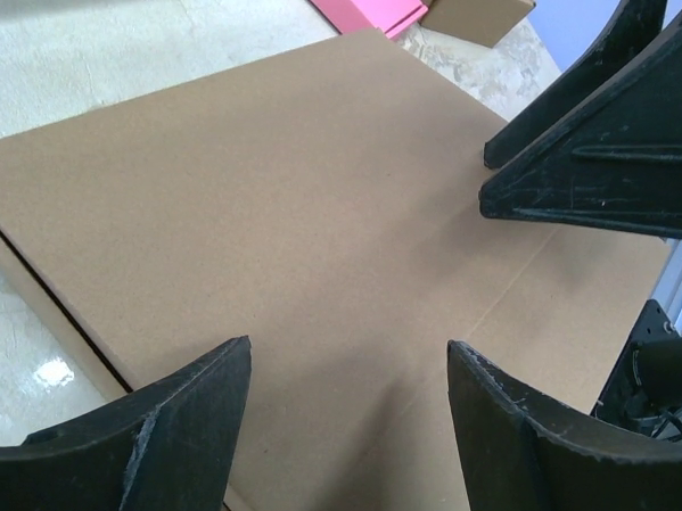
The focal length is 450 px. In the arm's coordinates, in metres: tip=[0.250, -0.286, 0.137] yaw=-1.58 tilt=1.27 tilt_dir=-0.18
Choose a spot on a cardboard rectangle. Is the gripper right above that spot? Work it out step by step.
Cardboard rectangle: at (285, 199)
Going straight down, the gripper lands at: (326, 358)
Error right in the picture ≈ -0.016 m
Error up in the picture ≈ 0.070 m
Picture right, in the arm's axes = (cos(yaw), sin(yaw)) = (cos(-1.58), sin(-1.58)) = (-0.009, -1.000)
Picture up, in the arm's axes = (-sin(yaw), cos(yaw)) = (1.000, -0.009)
Move = error right × picture right + error up × picture up = -0.016 × (-0.009, -1.000) + 0.070 × (1.000, -0.009) = (0.070, 0.015) m
Goal = tip + move = (0.250, -0.286) + (0.070, 0.015) = (0.320, -0.271) m
Distance to move = √(0.070² + 0.015²) = 0.072 m
Lined up (within 0.02 m)? 0.072 ≥ 0.02, so no
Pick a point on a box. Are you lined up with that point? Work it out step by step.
Box: at (482, 22)
Going straight down, the gripper lands at: (326, 358)
Error right in the picture ≈ 0.193 m
Error up in the picture ≈ 0.380 m
Picture right, in the arm's axes = (cos(yaw), sin(yaw)) = (cos(-1.58), sin(-1.58)) = (-0.009, -1.000)
Picture up, in the arm's axes = (-sin(yaw), cos(yaw)) = (1.000, -0.009)
Move = error right × picture right + error up × picture up = 0.193 × (-0.009, -1.000) + 0.380 × (1.000, -0.009) = (0.378, -0.196) m
Goal = tip + move = (0.250, -0.286) + (0.378, -0.196) = (0.628, -0.482) m
Distance to move = √(0.378² + (-0.196)²) = 0.426 m
Lined up (within 0.02 m)? 0.426 ≥ 0.02, so no
